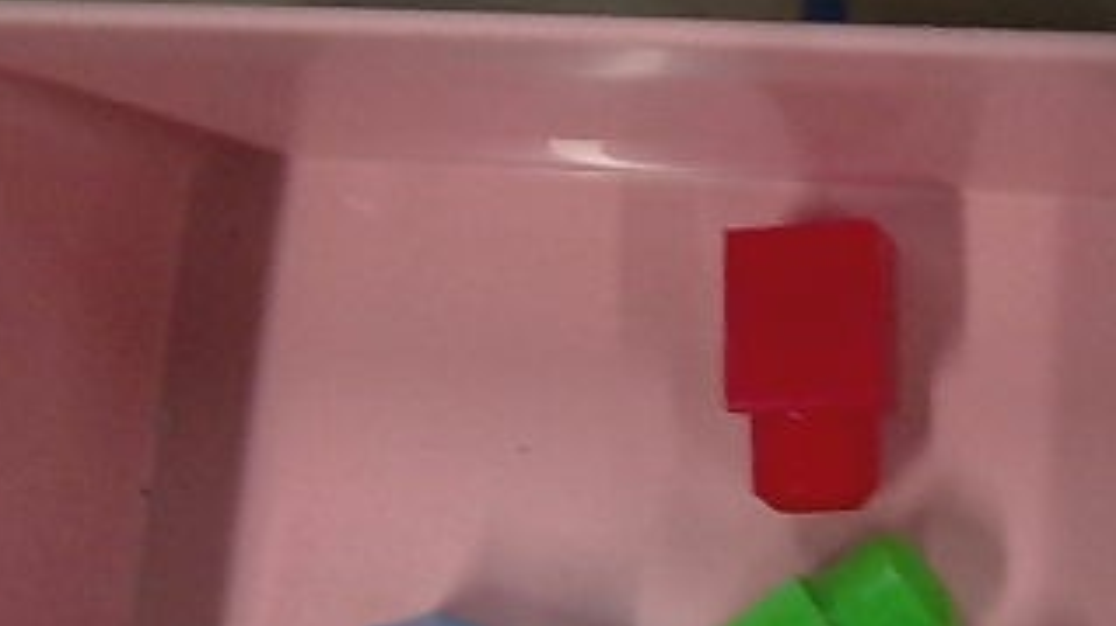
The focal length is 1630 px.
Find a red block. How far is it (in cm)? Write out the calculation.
Location: (802, 288)
Endpoints: (809, 225), (809, 508)
Apparent size = 508 − 225 = 283 px
Real size ≈ 5.9 cm
Depth = focal length × real size ÷ apparent size = 1630 × 5.9 ÷ 283 = 34.0 cm
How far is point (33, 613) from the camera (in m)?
0.36
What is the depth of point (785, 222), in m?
0.37
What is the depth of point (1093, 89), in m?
0.28
